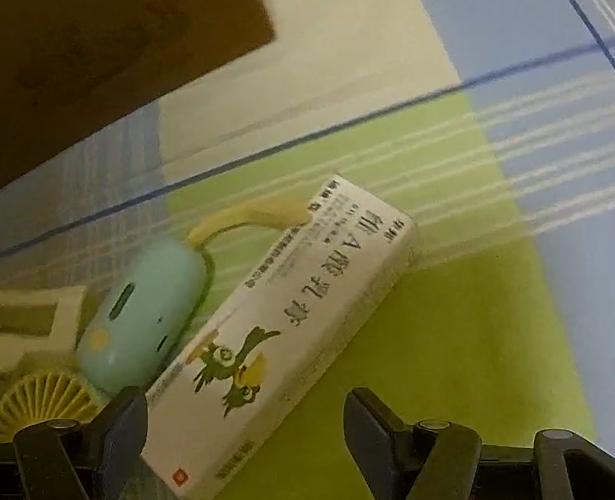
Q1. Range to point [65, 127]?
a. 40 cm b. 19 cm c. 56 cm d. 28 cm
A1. d

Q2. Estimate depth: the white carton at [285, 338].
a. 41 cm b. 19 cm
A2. b

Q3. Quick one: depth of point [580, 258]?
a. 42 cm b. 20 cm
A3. b

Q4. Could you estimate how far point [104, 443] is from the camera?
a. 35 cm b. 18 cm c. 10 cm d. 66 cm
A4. c

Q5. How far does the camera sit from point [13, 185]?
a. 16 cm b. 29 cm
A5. b

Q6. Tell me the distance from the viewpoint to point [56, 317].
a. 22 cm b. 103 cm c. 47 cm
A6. a

